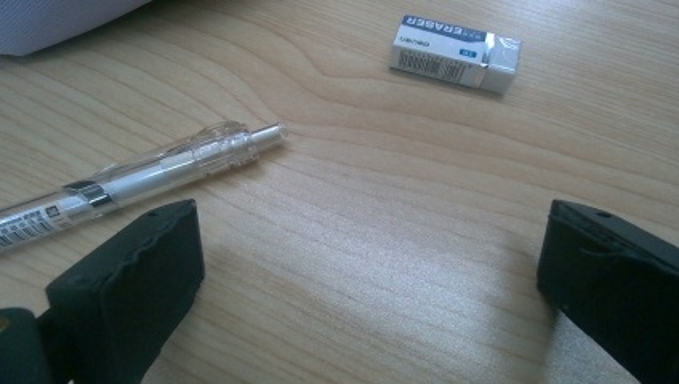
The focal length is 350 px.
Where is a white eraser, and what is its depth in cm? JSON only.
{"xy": [465, 56], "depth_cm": 12.0}
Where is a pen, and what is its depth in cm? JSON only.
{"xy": [224, 146], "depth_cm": 10.6}
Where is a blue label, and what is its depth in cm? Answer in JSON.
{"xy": [468, 36], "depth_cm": 12.3}
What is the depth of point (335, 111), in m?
0.12
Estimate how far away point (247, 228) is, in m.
0.10
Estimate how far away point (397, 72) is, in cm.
13.1
